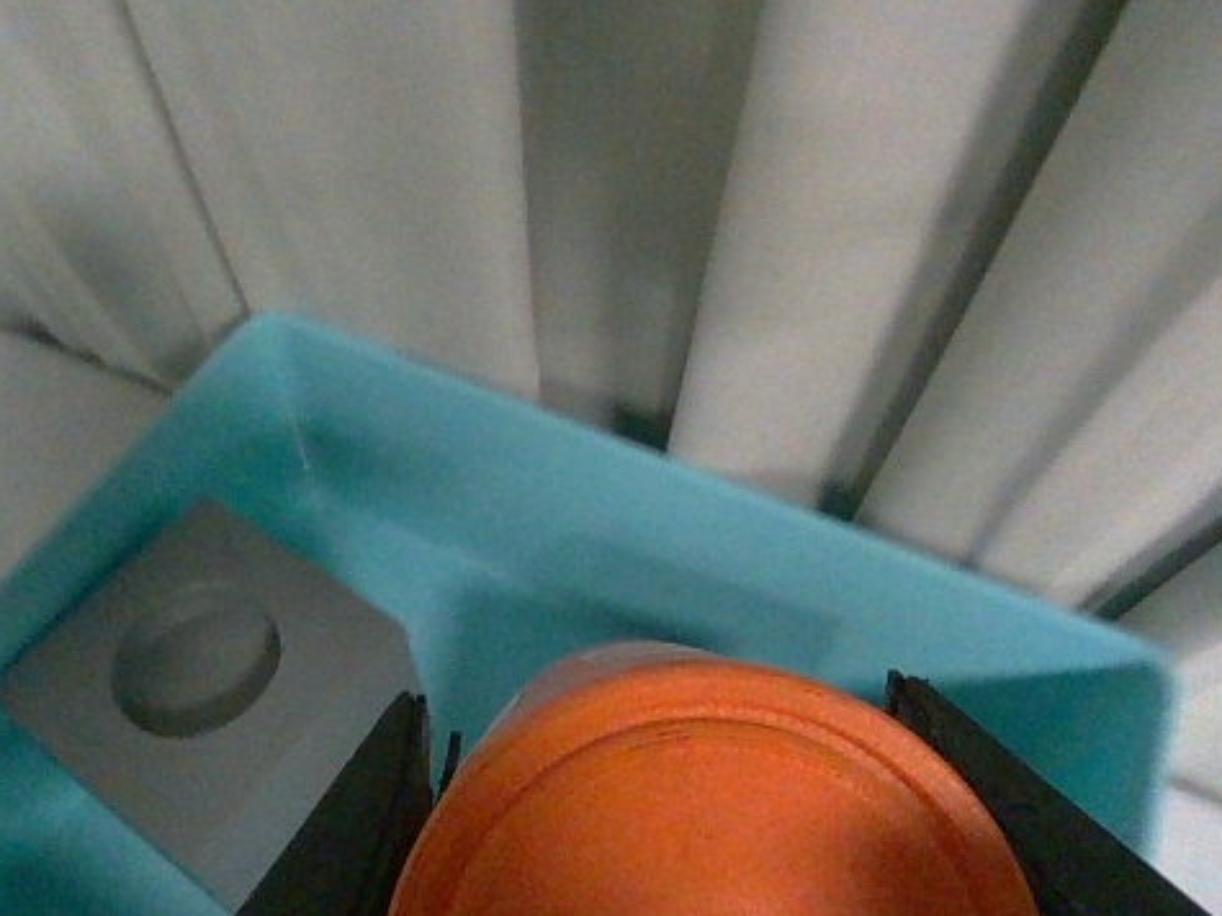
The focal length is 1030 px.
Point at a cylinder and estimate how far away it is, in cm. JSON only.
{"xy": [713, 868], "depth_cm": 7.1}
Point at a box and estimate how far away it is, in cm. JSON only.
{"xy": [484, 472], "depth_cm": 36.6}
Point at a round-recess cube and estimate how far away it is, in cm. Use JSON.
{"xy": [194, 680], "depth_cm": 31.1}
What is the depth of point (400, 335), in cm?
34.4
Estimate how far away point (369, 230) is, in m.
0.304
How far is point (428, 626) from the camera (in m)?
0.405
